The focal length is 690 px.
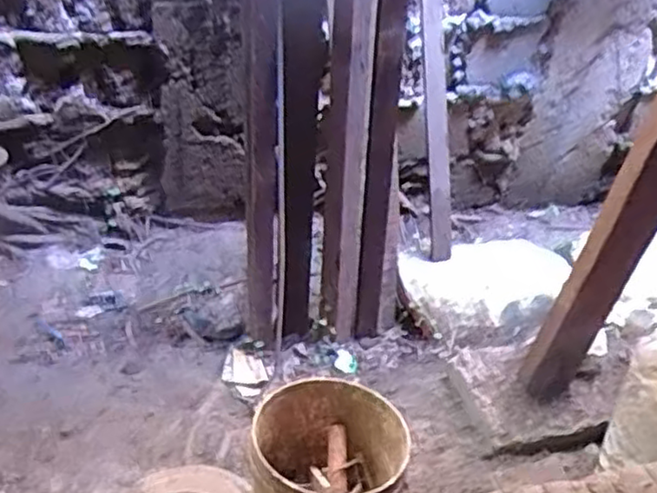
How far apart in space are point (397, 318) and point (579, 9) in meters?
0.91

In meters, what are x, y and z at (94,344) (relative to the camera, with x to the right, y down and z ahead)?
(-0.585, 0.244, 1.687)

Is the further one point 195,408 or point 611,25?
point 611,25

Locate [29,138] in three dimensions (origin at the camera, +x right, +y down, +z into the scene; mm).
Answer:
(-785, -283, 1780)

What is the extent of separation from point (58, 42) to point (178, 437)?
1.00 metres

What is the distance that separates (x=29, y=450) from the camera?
125.9cm

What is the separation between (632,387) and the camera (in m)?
1.30

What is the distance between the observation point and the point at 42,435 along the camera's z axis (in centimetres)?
130.9

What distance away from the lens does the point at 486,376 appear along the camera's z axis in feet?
4.74

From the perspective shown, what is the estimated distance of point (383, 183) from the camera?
1.55m

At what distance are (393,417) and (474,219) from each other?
1.42 metres

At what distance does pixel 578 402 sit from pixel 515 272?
42.0 cm

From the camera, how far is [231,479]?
3.898 feet

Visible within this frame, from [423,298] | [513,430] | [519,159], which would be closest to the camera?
[513,430]

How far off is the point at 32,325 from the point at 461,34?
1.32m

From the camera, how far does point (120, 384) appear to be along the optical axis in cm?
159.0

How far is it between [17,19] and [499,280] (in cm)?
130.4

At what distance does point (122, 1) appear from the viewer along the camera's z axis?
1559 millimetres

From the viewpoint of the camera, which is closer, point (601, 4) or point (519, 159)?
point (601, 4)

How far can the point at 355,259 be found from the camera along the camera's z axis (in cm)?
156.0

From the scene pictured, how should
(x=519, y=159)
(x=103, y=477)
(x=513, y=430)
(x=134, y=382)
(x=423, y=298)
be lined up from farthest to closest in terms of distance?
1. (x=519, y=159)
2. (x=423, y=298)
3. (x=134, y=382)
4. (x=513, y=430)
5. (x=103, y=477)

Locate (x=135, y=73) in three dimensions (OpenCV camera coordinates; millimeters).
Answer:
(-479, -430, 1708)

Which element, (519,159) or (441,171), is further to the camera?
(519,159)
